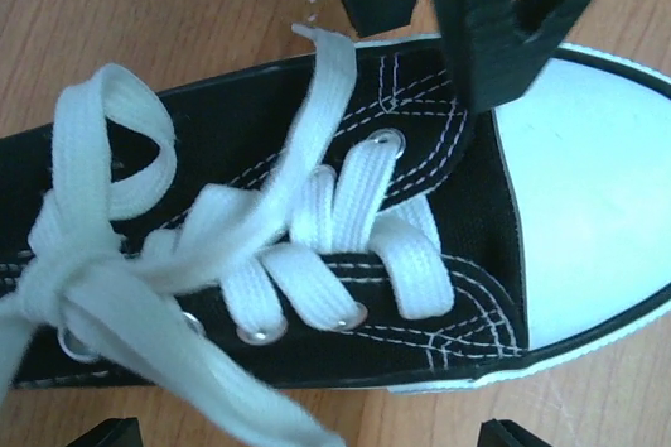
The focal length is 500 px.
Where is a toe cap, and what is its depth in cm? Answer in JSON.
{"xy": [611, 162], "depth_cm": 10.1}
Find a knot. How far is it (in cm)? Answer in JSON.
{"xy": [64, 262], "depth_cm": 8.5}
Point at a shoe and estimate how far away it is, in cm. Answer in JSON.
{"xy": [362, 234], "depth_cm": 9.7}
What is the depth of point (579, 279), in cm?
10.1
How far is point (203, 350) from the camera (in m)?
0.090
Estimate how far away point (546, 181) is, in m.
0.100
